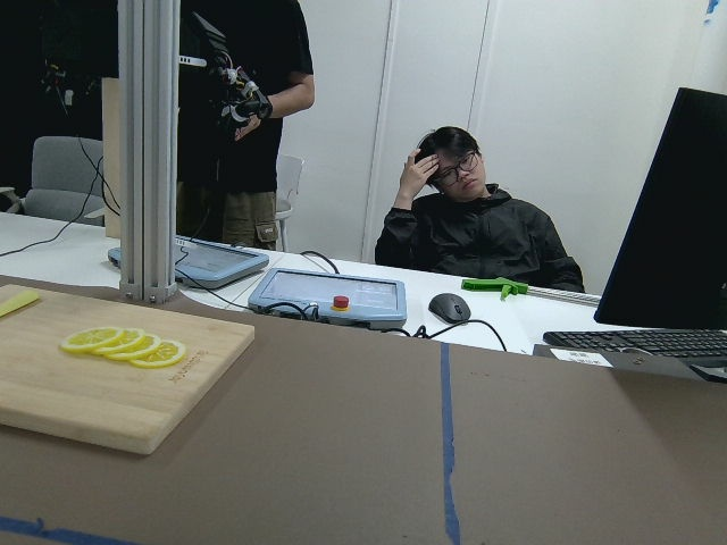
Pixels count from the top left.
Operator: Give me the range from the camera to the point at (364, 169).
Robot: 255.3cm
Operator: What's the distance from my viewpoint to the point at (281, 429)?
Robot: 47.0cm
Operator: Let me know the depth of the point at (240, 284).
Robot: 112.0cm
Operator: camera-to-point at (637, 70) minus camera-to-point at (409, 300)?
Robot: 117.7cm
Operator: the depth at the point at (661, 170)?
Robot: 64.5cm
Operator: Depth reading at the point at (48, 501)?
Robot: 35.9cm
